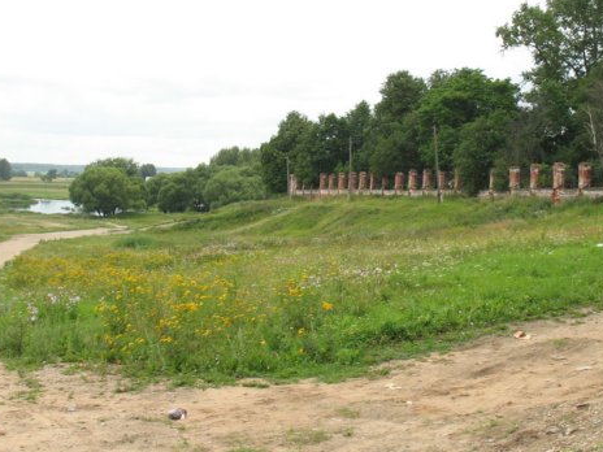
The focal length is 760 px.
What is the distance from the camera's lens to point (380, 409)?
9.91 meters

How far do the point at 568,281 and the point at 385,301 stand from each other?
394cm

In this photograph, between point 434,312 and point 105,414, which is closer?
point 105,414

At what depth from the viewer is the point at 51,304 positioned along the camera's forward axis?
17816mm

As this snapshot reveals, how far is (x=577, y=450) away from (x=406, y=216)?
42.3 metres

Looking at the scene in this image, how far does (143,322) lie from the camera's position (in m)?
13.9

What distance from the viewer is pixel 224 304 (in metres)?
14.6

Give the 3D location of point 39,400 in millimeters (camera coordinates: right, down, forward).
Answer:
(-3864, 2579, 11406)

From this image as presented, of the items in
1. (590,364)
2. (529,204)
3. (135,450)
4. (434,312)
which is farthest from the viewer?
(529,204)

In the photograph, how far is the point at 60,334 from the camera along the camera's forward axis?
14963 mm

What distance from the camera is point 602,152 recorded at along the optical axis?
163 ft

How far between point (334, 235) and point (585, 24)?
3211 cm

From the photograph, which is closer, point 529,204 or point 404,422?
point 404,422

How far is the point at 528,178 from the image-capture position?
49.3m

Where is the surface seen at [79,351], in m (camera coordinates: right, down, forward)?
(-4.06, 2.30, 14.12)

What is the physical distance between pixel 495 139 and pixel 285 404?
155ft

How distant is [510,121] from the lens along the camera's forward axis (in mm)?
56815

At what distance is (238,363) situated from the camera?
12360 mm

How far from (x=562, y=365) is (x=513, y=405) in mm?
1880

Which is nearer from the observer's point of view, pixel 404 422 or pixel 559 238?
pixel 404 422

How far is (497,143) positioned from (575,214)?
19.9 m

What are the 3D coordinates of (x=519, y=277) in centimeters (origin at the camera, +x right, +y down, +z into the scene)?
(469, 110, 1618)

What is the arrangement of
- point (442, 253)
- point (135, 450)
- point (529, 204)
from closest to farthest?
point (135, 450) < point (442, 253) < point (529, 204)
